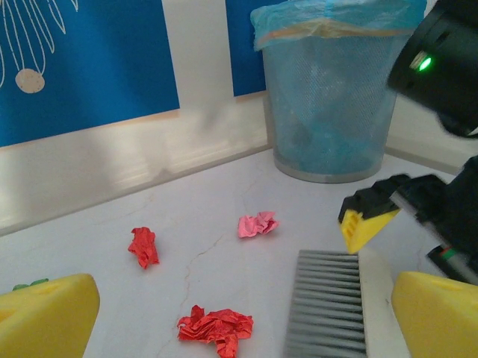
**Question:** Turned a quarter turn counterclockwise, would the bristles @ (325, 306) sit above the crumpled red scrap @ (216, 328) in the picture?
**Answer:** yes

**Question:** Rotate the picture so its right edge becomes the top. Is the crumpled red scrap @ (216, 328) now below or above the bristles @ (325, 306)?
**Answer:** below

